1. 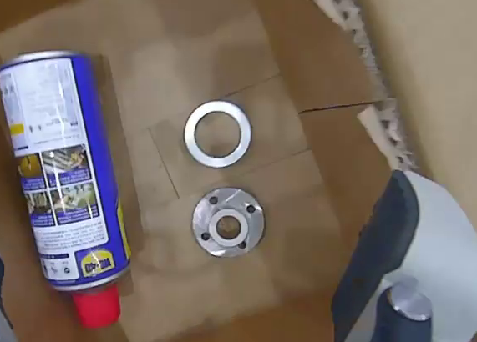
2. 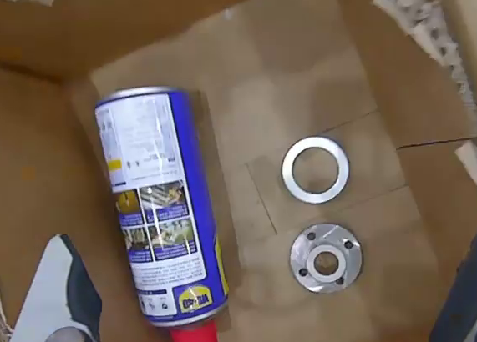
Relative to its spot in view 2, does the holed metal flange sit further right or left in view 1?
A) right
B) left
B)
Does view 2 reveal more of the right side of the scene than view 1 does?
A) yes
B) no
B)
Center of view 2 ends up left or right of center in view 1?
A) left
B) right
A)
